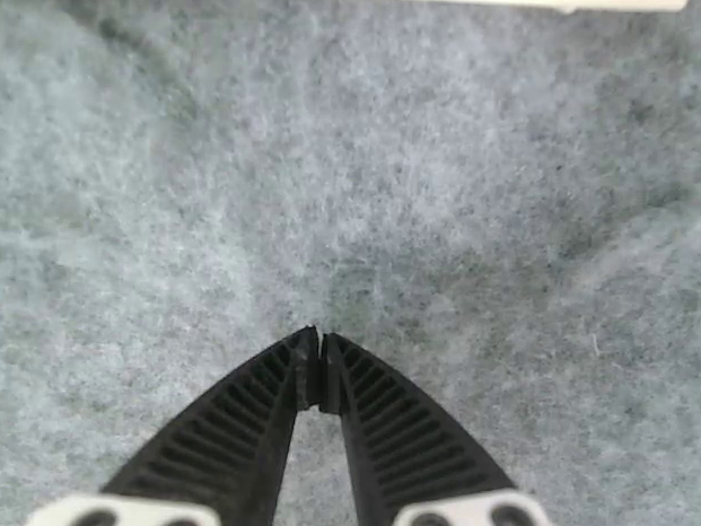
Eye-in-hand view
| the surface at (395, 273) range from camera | 5 inches |
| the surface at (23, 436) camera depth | 5 inches |
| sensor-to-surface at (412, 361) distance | 5 inches |
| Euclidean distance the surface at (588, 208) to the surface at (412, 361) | 2 inches |
